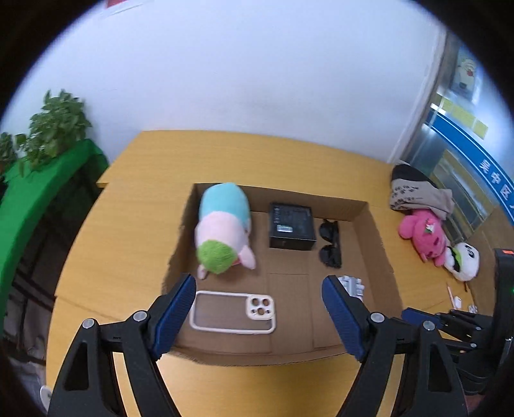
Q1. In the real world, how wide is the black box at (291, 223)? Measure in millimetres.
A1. approx. 100 mm

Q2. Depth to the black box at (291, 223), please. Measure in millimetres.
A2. approx. 427 mm

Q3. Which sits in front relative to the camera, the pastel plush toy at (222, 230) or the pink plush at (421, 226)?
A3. the pastel plush toy

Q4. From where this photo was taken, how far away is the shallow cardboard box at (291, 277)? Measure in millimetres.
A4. approx. 394 mm

